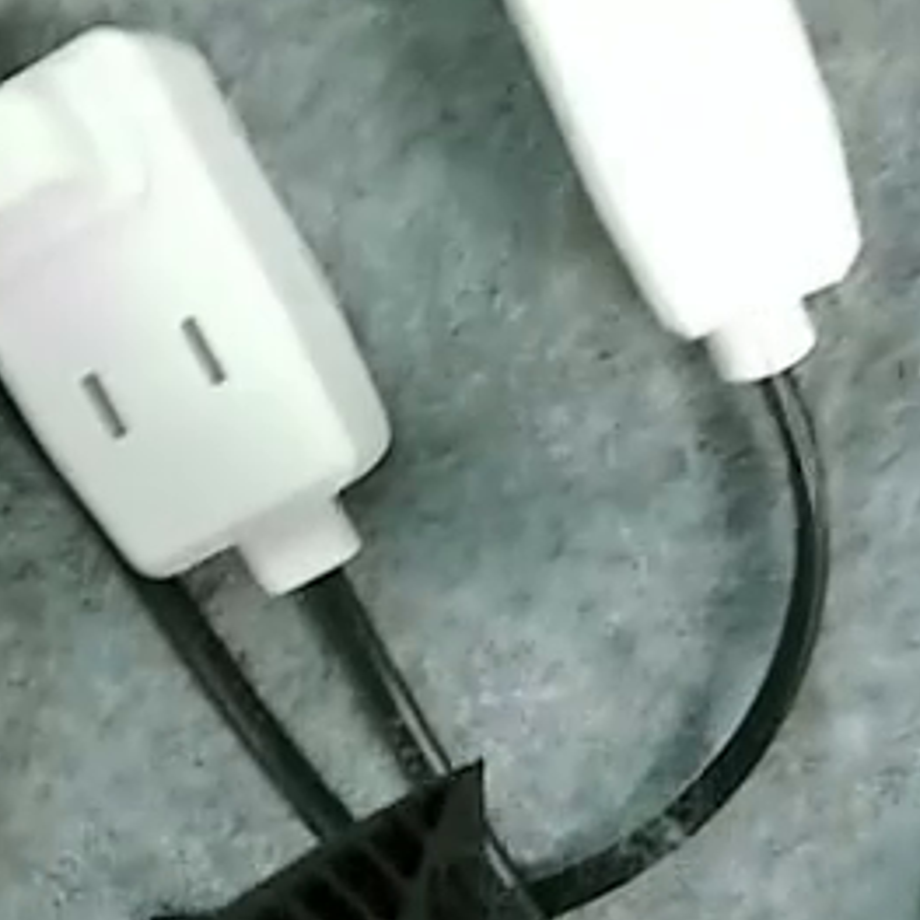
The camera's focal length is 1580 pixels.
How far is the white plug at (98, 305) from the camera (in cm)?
15.7
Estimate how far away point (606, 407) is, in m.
0.168
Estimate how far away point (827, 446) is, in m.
0.165
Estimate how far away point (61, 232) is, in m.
0.145
